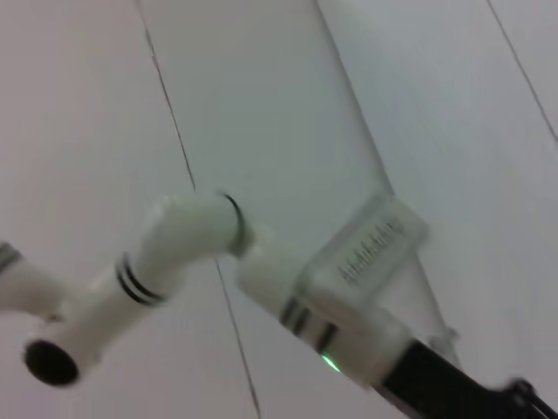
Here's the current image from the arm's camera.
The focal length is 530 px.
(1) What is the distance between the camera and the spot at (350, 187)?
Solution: 108.6 cm
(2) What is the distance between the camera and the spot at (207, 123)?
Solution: 104.8 cm
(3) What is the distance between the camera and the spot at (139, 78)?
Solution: 104.0 cm
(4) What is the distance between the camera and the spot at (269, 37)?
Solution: 114.7 cm
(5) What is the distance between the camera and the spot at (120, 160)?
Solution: 98.3 cm
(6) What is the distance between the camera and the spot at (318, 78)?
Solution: 114.5 cm
